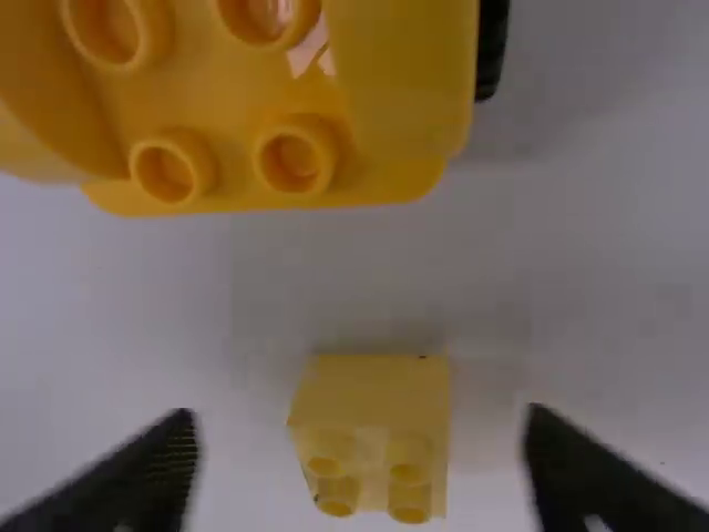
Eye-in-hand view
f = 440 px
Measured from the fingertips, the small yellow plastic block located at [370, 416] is 0.016 m away.
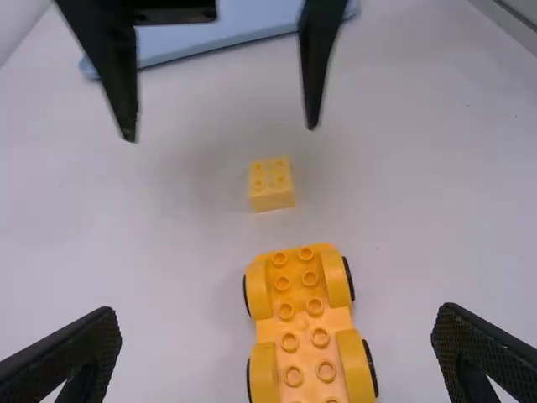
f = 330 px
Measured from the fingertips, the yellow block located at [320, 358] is 0.080 m away.
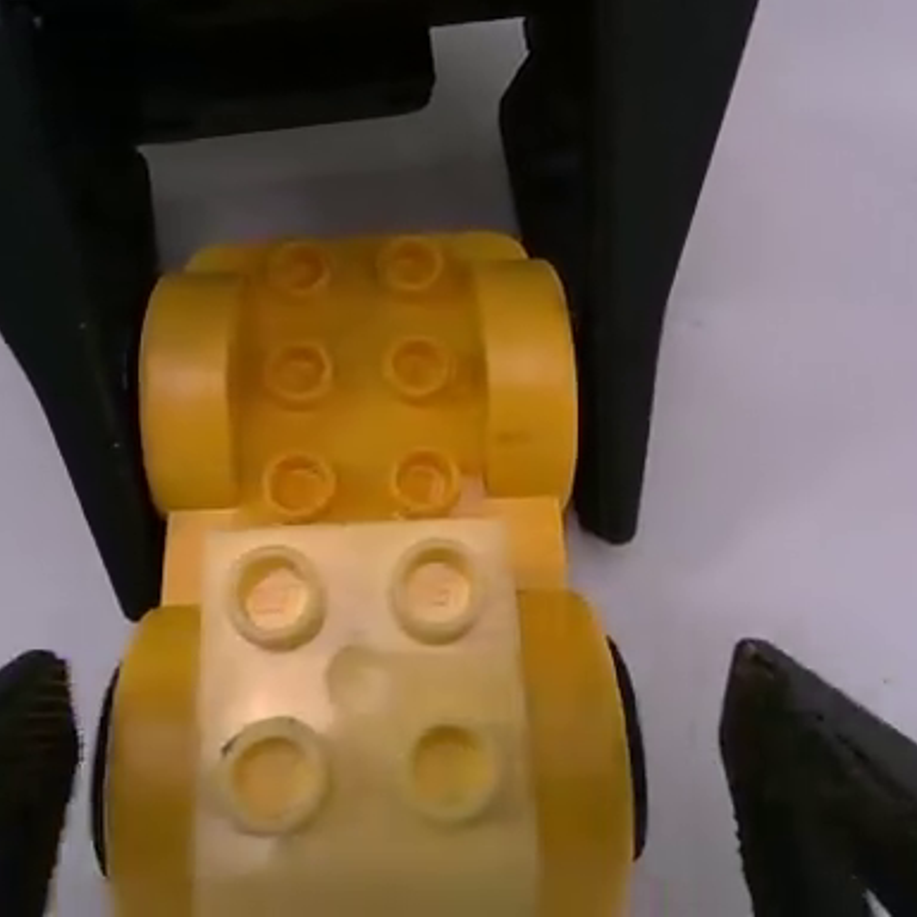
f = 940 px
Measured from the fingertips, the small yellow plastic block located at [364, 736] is 0.006 m away.
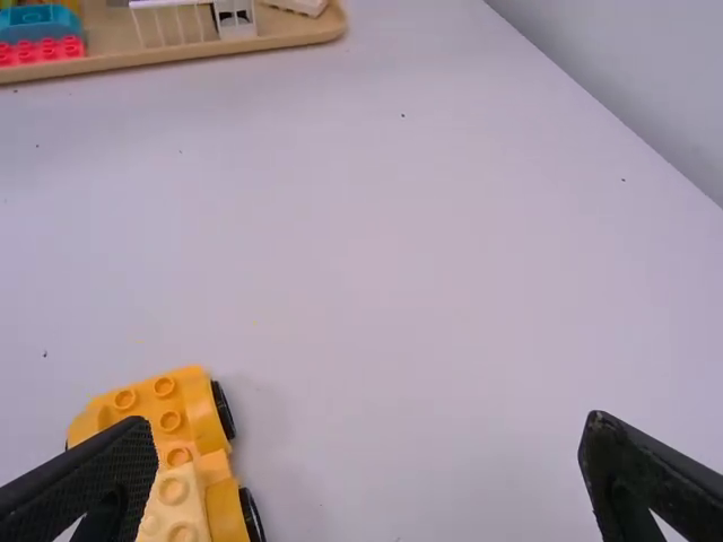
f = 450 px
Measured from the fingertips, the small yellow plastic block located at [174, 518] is 0.095 m away.
